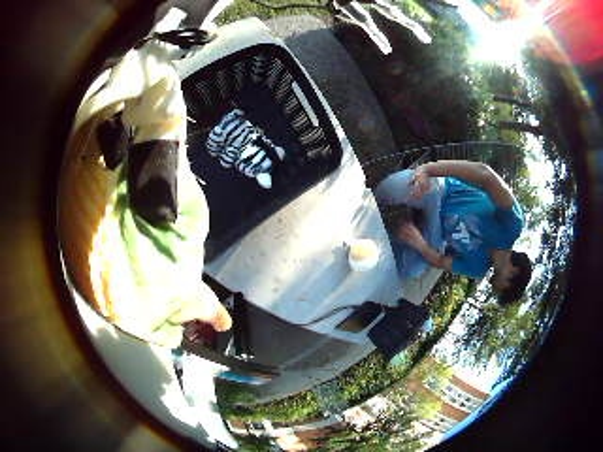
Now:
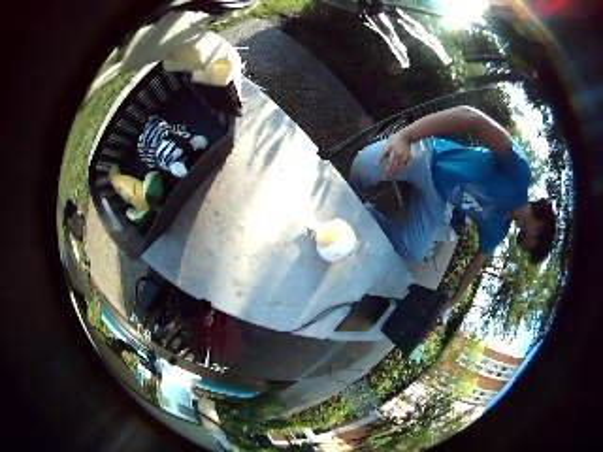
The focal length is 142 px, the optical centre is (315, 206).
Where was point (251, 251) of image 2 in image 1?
[299, 256]
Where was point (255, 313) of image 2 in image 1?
[282, 307]
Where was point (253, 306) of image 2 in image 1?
[282, 300]
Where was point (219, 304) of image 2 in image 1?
[255, 297]
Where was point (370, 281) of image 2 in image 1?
[374, 291]
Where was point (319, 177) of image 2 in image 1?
[362, 203]
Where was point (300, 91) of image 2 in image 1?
[342, 102]
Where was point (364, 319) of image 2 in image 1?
[360, 322]
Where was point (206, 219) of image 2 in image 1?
[268, 225]
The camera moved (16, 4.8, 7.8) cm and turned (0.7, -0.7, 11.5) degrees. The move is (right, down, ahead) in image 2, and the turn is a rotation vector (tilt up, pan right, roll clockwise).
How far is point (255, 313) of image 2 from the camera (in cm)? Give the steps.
In image 1: (282, 307)
Lens distortion: too large to triangulate
Depth ≈ 38.4 cm
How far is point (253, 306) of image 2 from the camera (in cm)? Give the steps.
In image 1: (282, 300)
Lens distortion: too large to triangulate
Depth ≈ 37.8 cm
